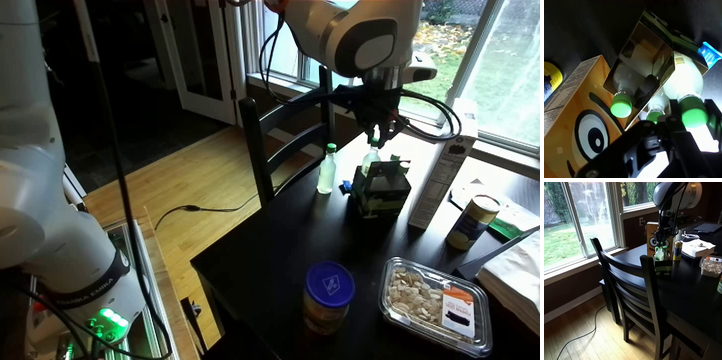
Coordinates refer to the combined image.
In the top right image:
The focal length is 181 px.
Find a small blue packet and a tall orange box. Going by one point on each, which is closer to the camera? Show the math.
Small blue packet: at (710, 54), depth ~ 33.9 cm
Tall orange box: at (591, 133), depth ~ 24.1 cm
Comparison: 24.1 < 33.9
Closer: tall orange box
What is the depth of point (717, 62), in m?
0.36
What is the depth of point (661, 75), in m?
0.23
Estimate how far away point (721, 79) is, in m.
0.39
